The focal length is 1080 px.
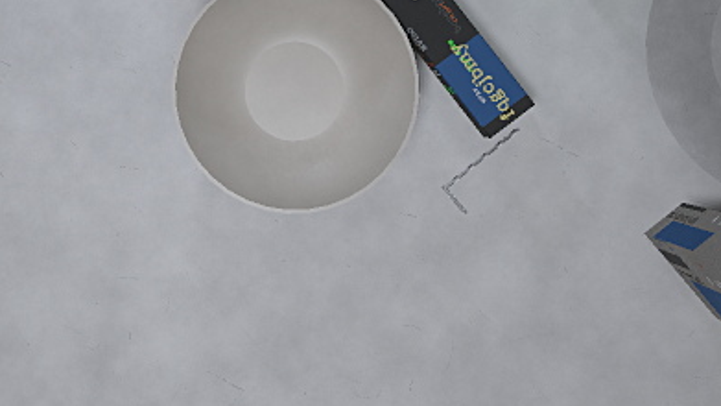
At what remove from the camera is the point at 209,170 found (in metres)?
0.832

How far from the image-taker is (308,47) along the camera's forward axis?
0.870 metres

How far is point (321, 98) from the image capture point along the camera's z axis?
34.42 inches

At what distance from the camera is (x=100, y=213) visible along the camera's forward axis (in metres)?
0.876

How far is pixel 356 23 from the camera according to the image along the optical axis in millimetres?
854

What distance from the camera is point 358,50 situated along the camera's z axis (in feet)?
2.840

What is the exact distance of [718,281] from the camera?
80.1 centimetres

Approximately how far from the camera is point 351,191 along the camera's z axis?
2.765ft

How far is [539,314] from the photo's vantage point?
0.904 m
